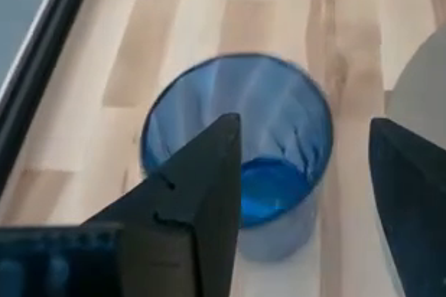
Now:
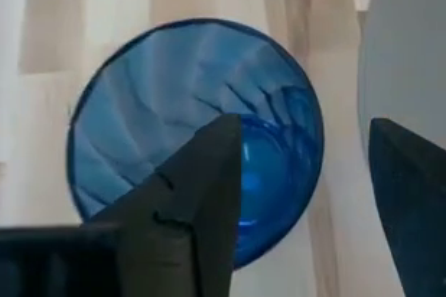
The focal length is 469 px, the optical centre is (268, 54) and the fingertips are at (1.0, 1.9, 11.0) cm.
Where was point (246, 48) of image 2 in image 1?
[288, 86]
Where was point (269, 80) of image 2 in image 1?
[302, 122]
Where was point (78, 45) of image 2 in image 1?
[152, 89]
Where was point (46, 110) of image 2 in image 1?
[118, 134]
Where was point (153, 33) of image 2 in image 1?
[216, 61]
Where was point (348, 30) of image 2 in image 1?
[374, 105]
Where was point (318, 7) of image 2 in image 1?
[352, 84]
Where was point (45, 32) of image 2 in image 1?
[128, 78]
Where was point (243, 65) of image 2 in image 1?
[283, 107]
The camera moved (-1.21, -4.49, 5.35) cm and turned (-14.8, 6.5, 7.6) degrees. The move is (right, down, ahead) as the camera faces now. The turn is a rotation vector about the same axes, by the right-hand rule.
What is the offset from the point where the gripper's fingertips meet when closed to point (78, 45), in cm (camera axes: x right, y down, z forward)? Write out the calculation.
Same point in image 1: (152, 89)
Lens distortion: small
Corrected for the turn = (152, 89) rotated by (14.8, -6.5, -7.6) degrees = (90, -14)
Shift in y = -14 - 45 = -59 px
Pixels from centre = -14 - 54 = -68 px
Depth = (focal length * move down - pixels from centre * move ahead) / shift = (469 * (-4.49) - (-68) * 5.35) / (-59) = (-2105.81 - (-363.8)) / (-59) = -1742.01 / (-59) = 29.5 cm
Right of the camera = (x - centre x) * depth / focal length = (78 - 268) * 29.5 / 469 = -12.0 cm
Down from the camera = (y - centre y) * depth / focal length = (45 - 54) * 29.5 / 469 = -0.6 cm
Offset = (right, down, depth) - fingertips = (-12.0, -0.6, 29.5) - (1.0, 1.9, 11.0) = (-13.0, -2.5, 18.5) cm
Between the fingers? no
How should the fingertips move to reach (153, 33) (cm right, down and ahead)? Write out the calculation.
Same point in image 1: (216, 61)
Lens distortion: small
Corrected for the turn = (216, 61) rotated by (14.8, -6.5, -7.6) degrees = (152, -52)
Shift in y = -52 - 33 = -85 px
Pixels from centre = -52 - 54 = -106 px
Depth = (focal length * move down - pixels from centre * move ahead) / shift = (469 * (-4.49) - (-106) * 5.35) / (-85) = (-2105.81 - (-567.1)) / (-85) = -1538.71 / (-85) = 18.1 cm
Right of the camera = (x - centre x) * depth / focal length = (153 - 268) * 18.1 / 469 = -4.4 cm
Down from the camera = (y - centre y) * depth / focal length = (33 - 54) * 18.1 / 469 = -0.8 cm
Offset = (right, down, depth) - fingertips = (-4.4, -0.8, 18.1) - (1.0, 1.9, 11.0) = (-5.4, -2.7, 7.1) cm
Between the fingers? no
